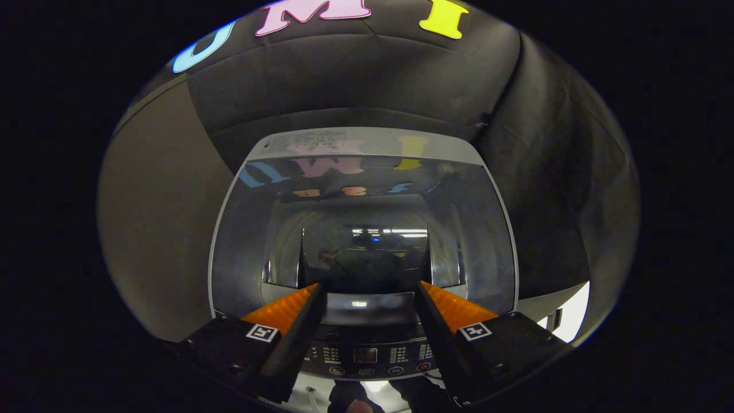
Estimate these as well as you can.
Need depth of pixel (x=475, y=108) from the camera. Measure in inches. 21.6 inches
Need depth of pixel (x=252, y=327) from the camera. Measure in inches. 2.5 inches
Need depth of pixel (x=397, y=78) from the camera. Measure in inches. 17.8 inches
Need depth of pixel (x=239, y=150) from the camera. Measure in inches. 23.6 inches
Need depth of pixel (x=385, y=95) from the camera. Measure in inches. 20.2 inches
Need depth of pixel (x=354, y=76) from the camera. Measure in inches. 17.1 inches
